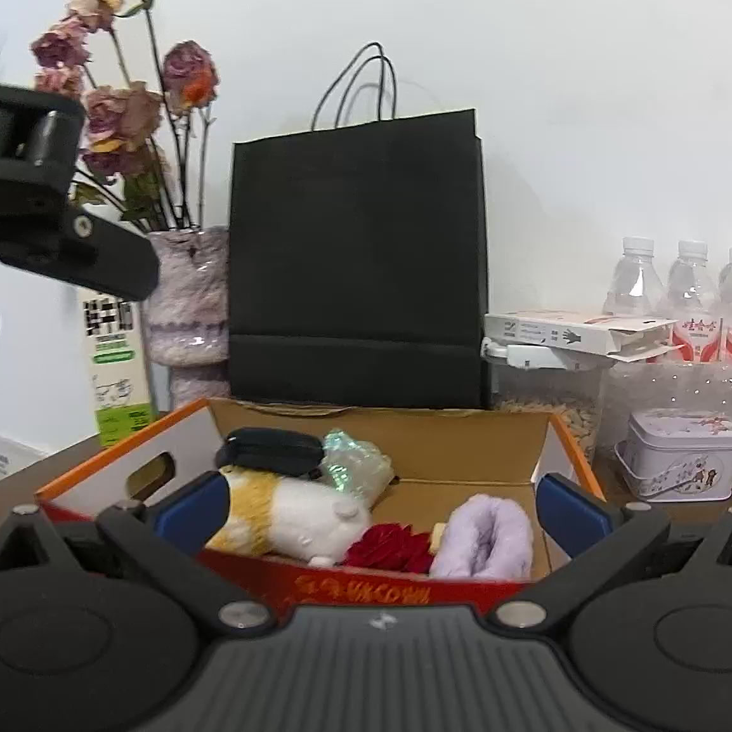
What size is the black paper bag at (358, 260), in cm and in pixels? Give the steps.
Actual size ≈ 26.1 cm
Edges: (358, 125), (358, 405)
Size in the image = 405 - 125 = 280 px
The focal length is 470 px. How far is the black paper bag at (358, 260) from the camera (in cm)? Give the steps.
Distance = focal length * actual size / size in the image = 470 * 26.1 / 280 = 43.8 cm
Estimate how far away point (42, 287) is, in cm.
72.2
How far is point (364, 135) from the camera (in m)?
0.393
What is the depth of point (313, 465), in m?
0.323
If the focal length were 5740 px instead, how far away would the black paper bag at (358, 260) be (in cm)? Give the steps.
Distance = focal length * actual size / size in the image = 5740 * 26.1 / 280 = 535.0 cm
